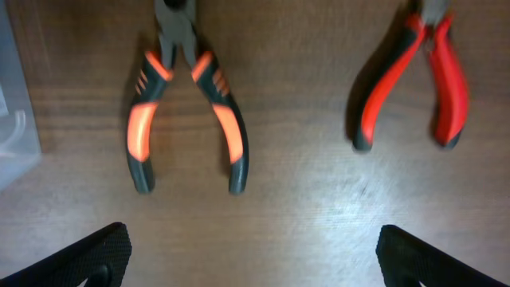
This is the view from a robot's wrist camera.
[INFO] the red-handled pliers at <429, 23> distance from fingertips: 0.149 metres
